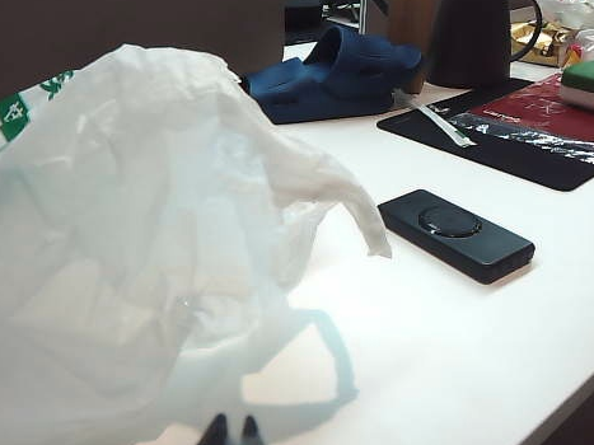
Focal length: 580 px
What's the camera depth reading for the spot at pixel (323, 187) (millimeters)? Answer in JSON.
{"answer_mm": 255}

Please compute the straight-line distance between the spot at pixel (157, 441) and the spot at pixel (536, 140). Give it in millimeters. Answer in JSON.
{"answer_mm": 621}

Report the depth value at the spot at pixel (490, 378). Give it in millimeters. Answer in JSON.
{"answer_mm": 398}

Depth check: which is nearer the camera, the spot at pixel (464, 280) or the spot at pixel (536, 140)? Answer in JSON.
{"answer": "spot at pixel (464, 280)"}

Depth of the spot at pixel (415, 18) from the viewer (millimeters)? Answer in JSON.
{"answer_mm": 907}

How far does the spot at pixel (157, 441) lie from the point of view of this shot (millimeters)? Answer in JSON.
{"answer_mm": 352}

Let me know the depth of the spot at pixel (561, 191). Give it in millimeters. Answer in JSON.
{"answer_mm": 643}

